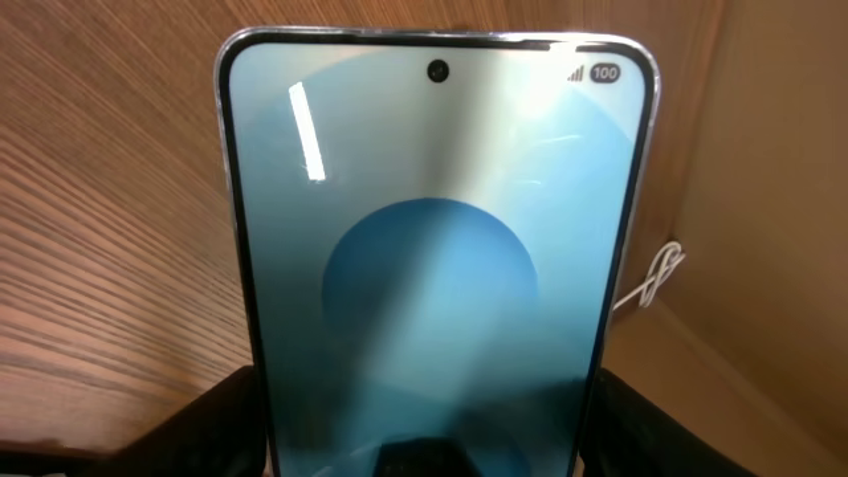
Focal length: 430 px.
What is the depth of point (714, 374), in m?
0.834
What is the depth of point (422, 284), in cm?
8.0
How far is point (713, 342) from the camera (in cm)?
83.0
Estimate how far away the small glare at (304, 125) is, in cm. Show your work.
Physical size ≈ 1.6 cm
Edges: (295, 84), (317, 180)
Size in pixels = √((317 - 295)² + (180 - 84)²) = 98 px
Distance from the camera = focal length · physical size / size in pixels = 430 · 1.6 / 98 = 7.0 cm
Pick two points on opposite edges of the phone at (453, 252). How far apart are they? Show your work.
Physical size ≈ 7.0 cm
Edges: (239, 252), (620, 252)
Size in pixels = 620 - 239 = 381 px
